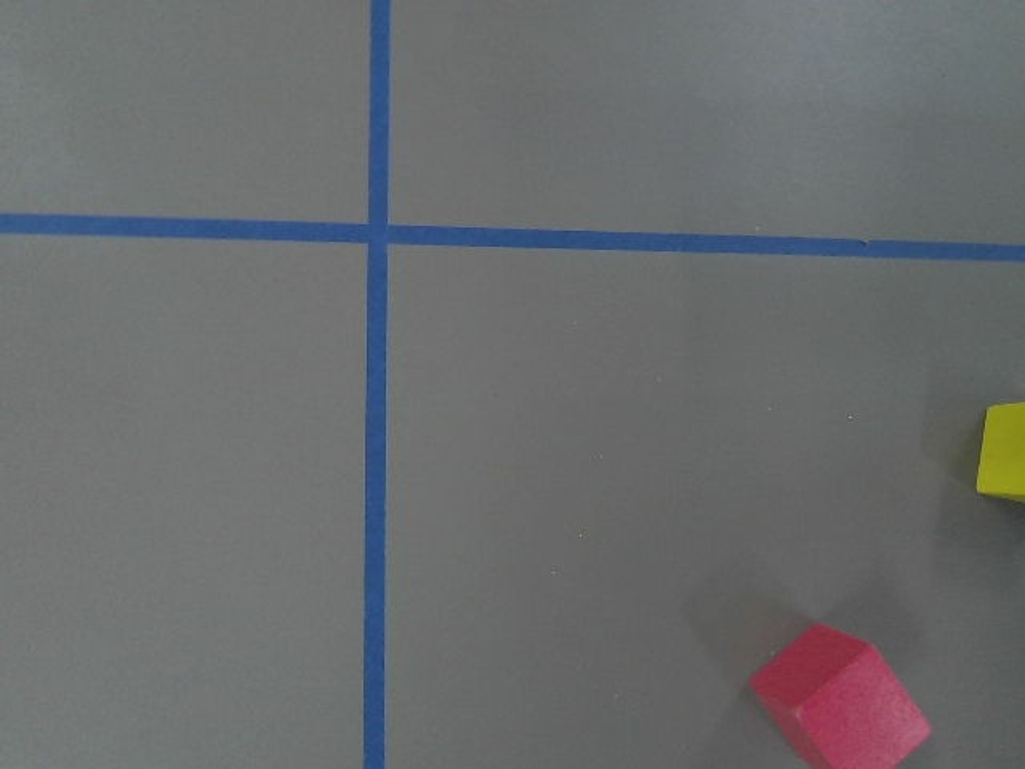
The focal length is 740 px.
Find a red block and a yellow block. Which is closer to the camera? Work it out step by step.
Red block: pixel (830, 689), depth ≈ 33.5 cm
Yellow block: pixel (1001, 463), depth ≈ 39.0 cm
Comparison: 33.5 < 39.0
Closer: red block
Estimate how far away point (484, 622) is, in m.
0.365
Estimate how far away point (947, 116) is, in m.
0.421
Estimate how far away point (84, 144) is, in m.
0.357
